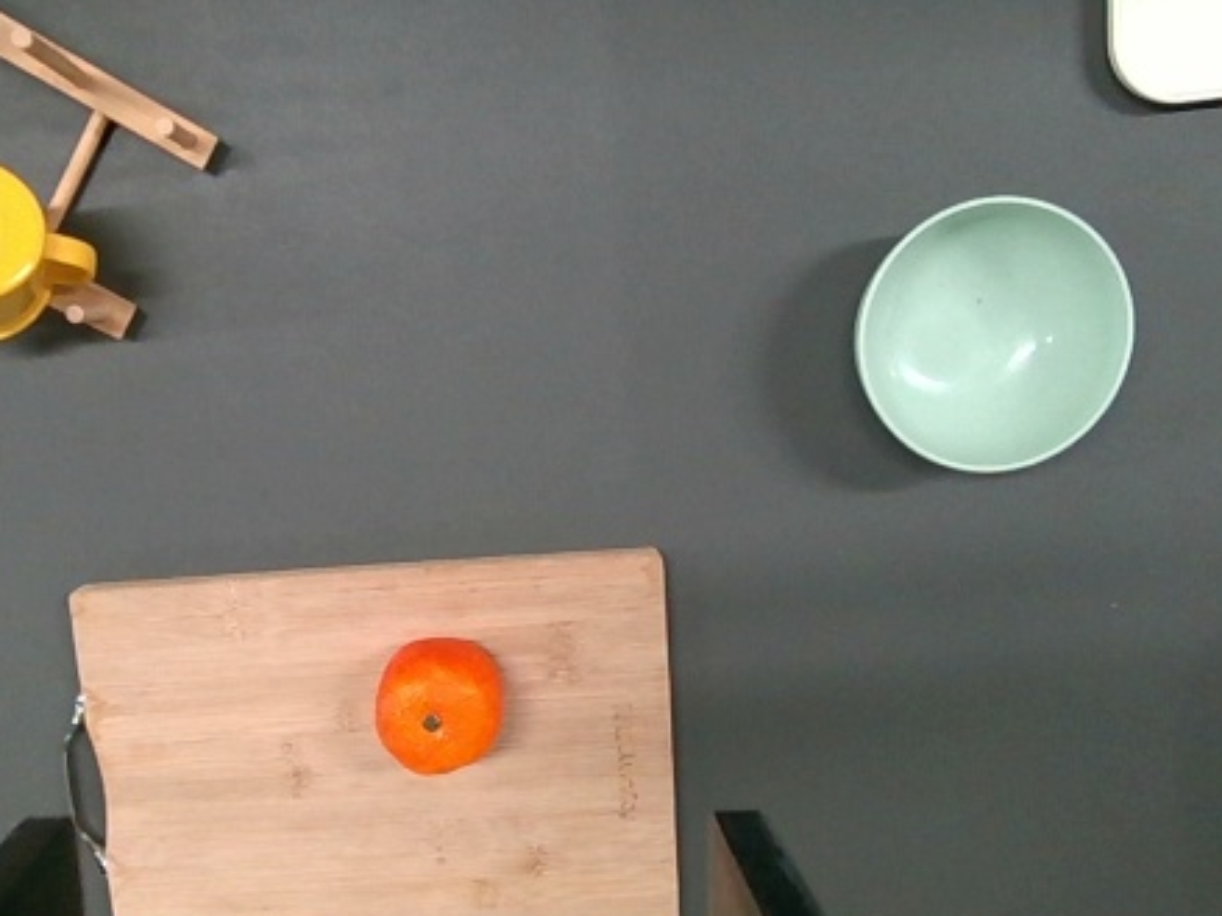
Is the fruit at pixel [441, 705]'s width bigger than 0.11 metres? (yes/no)

No.

Estimate the camera's range to the fruit at pixel [441, 705].

0.544 metres.

